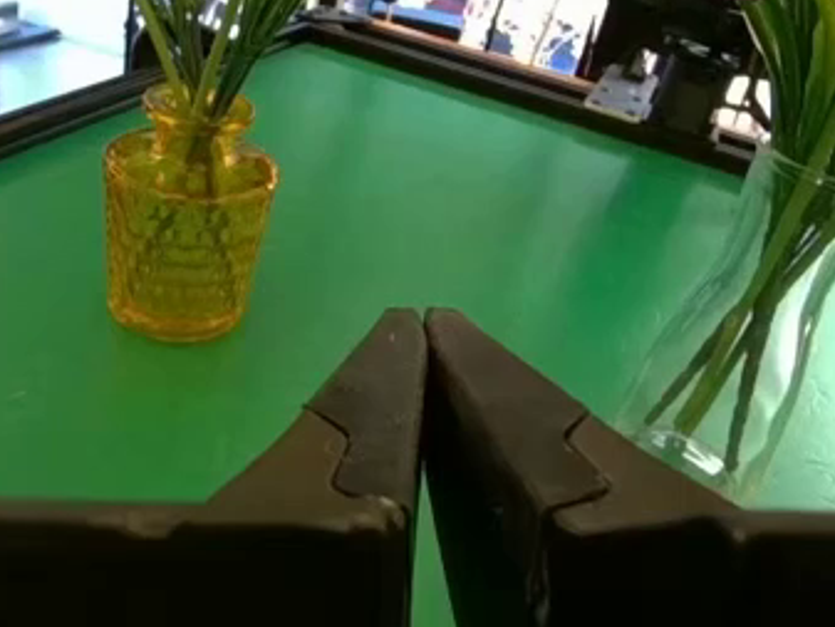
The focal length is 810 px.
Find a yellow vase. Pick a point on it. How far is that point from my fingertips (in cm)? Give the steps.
Where the fingertips would meet: pixel (406, 351), depth: about 11.0 cm
Yellow vase: pixel (189, 179), depth: about 31.6 cm
Forward = object depth - fingertip depth = 31.6 - 11.0 = 20.6 cm
Right of the fingertips: about -6.6 cm
Down from the fingertips: about -3.1 cm
Straight-line distance = sqrt(forward^2 + right^2 + down^2) = sqrt(20.6^2 + (-6.6)^2 + (-3.1)^2) = 21.9 cm
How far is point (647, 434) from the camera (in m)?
0.326
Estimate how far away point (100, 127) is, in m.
0.525
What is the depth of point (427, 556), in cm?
26.9
